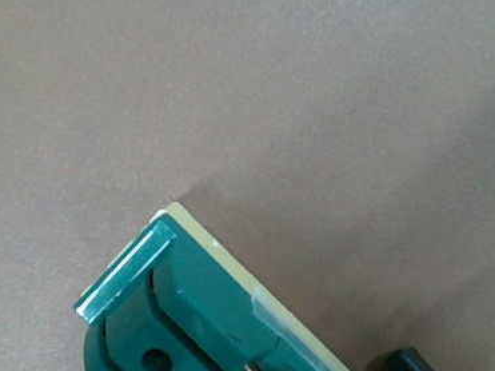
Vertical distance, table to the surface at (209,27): 0.0 cm
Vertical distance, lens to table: 16.9 cm
